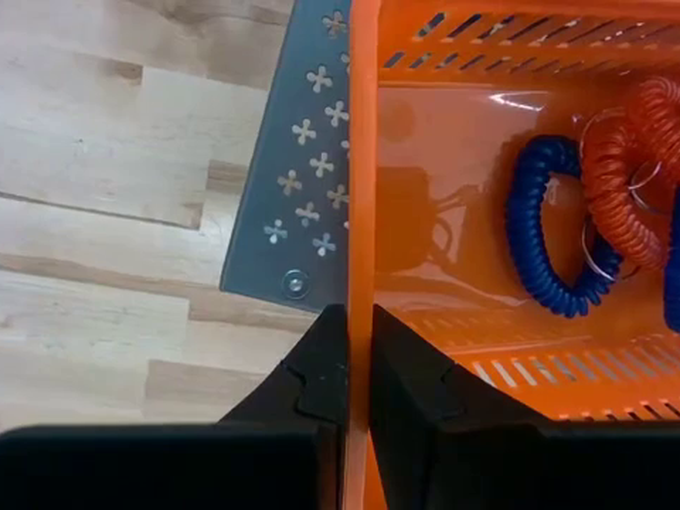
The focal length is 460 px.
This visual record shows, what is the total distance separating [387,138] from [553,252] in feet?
0.298

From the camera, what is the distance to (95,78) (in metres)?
0.249

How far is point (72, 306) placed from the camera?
0.904 ft

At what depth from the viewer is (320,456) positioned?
37 mm

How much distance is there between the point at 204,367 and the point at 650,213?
0.838ft

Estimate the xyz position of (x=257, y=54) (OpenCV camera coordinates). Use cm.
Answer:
(-4.7, -11.4, 26.0)

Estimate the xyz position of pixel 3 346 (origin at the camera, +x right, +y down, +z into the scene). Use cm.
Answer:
(-20.8, 5.7, 27.4)

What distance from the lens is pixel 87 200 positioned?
0.863 feet

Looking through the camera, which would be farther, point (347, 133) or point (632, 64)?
point (632, 64)

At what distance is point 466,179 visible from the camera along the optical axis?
0.197m

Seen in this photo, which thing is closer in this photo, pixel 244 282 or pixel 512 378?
pixel 244 282

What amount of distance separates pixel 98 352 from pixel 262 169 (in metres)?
0.208

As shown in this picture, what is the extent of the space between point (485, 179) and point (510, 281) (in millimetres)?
47

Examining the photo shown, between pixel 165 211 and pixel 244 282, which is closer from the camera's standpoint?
pixel 244 282

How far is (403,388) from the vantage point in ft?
0.229

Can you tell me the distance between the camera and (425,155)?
0.192 m

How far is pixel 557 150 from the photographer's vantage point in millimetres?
188

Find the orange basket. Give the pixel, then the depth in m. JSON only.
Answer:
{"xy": [548, 353], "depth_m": 0.210}
